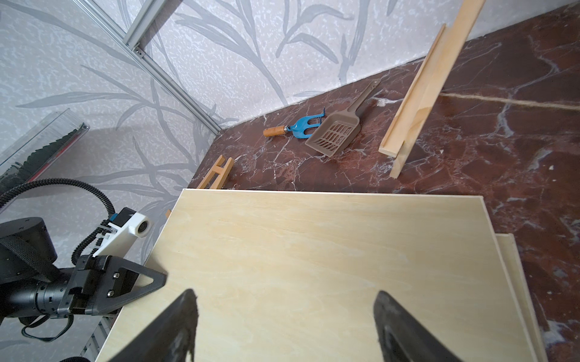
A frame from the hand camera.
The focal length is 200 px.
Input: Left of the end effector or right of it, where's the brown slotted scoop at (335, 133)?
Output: right
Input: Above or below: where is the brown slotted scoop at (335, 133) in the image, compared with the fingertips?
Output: above
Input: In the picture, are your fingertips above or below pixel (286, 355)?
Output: above
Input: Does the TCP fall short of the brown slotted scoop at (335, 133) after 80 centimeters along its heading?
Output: no
